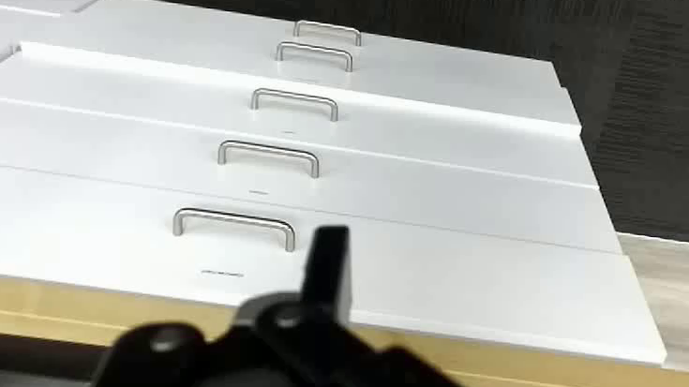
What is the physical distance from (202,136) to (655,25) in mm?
899

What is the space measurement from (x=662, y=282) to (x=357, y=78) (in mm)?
958

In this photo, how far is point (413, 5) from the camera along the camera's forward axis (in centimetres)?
128.6

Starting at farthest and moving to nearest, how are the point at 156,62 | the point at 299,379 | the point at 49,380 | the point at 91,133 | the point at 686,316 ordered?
the point at 686,316 > the point at 156,62 > the point at 91,133 > the point at 49,380 > the point at 299,379

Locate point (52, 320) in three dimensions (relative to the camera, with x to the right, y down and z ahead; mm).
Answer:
(-216, 94, 538)

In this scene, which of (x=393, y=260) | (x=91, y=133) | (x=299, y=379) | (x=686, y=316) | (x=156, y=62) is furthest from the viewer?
(x=686, y=316)

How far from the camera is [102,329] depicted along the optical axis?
536 mm

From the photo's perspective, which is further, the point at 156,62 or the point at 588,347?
the point at 156,62

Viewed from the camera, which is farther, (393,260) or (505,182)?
(505,182)

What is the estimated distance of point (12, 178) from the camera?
69.3 cm

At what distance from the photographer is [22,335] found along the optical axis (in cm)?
53.4

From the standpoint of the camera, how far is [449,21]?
129.1 cm

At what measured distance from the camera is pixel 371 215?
700mm

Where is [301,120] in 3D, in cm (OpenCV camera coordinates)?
(-5.3, -9.3, 88.1)

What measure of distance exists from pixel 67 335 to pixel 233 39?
2.143 feet

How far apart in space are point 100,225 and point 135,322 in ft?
0.439

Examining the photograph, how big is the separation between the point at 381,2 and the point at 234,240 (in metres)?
0.784

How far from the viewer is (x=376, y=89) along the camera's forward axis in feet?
3.208

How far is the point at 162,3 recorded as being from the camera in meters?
1.215

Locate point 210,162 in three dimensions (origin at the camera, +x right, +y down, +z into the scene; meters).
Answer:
(-0.143, -0.034, 0.759)

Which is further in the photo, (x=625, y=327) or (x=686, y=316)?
(x=686, y=316)

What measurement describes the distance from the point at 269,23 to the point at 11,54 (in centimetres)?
40.1

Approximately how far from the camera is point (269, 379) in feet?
0.372
